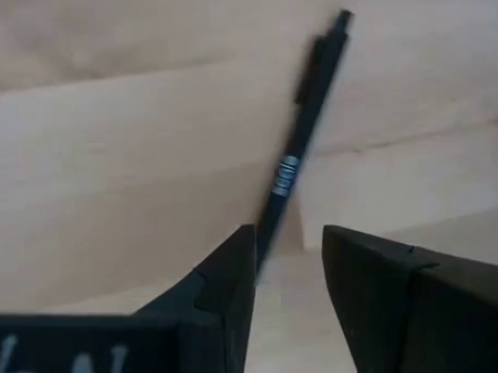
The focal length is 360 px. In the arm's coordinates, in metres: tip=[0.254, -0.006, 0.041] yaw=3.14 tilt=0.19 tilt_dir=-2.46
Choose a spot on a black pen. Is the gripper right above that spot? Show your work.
Black pen: pixel (296, 161)
Going straight down, the gripper lands at: (270, 190)
Error right in the image ≈ 0.011 m
Error up in the image ≈ 0.013 m
Image right, in the arm's axes = (cos(yaw), sin(yaw)) = (cos(3.14), sin(3.14)) = (-1.000, 0.002)
Image up, in the arm's axes = (-sin(yaw), cos(yaw)) = (-0.002, -1.000)
Move = error right × image right + error up × image up = 0.011 × (-1.000, 0.002) + 0.013 × (-0.002, -1.000) = (-0.011, -0.013) m
New position = tip + move = (0.254, -0.006) + (-0.011, -0.013) = (0.243, -0.019) m
Length of the move = √((-0.011)² + (-0.013)²) = 0.017 m
Lined up (within 0.02 m)? 0.017 < 0.02, so yes
